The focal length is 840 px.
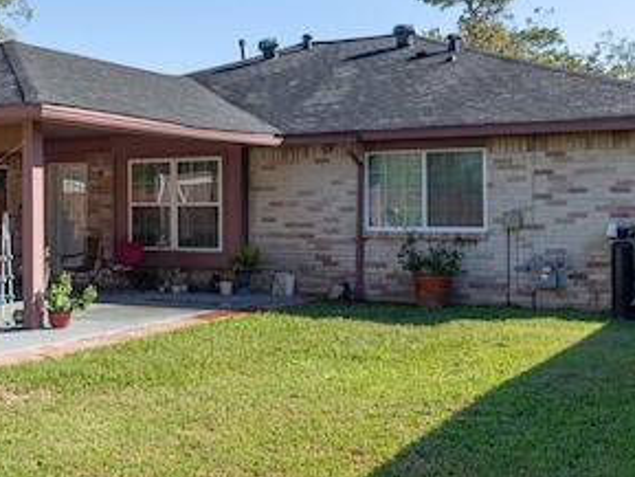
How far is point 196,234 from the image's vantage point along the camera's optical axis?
13464mm

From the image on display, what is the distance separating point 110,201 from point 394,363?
7559 mm

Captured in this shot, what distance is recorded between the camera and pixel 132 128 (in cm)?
962

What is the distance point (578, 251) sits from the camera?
11.7 meters

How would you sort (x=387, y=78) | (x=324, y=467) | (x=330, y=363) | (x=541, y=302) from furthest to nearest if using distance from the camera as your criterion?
(x=387, y=78) > (x=541, y=302) > (x=330, y=363) > (x=324, y=467)

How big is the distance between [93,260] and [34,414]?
8.61 metres

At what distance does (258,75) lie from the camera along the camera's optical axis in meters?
15.7

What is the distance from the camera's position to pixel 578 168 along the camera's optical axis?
11.6 m

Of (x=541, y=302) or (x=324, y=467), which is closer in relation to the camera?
(x=324, y=467)

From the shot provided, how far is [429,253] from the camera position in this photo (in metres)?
12.2

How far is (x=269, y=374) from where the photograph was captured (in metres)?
7.14

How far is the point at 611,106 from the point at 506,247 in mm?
2240

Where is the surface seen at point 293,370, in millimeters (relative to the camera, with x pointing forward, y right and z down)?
(7350, -224, 1123)

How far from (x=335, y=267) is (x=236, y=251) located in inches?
60.5

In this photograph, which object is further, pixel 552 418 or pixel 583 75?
pixel 583 75

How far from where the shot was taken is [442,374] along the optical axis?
7.32m

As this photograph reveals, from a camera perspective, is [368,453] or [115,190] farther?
[115,190]

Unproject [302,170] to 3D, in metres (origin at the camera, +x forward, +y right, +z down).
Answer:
(12.89, -0.25, -1.04)

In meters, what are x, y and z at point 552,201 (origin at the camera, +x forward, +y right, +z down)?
(11.68, 3.03, -0.51)

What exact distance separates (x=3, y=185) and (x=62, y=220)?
4.83 feet

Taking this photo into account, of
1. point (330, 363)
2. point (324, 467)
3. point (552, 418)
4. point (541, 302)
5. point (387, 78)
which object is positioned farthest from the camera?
point (387, 78)

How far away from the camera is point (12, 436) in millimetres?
5082

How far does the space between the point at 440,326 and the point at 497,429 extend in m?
4.43
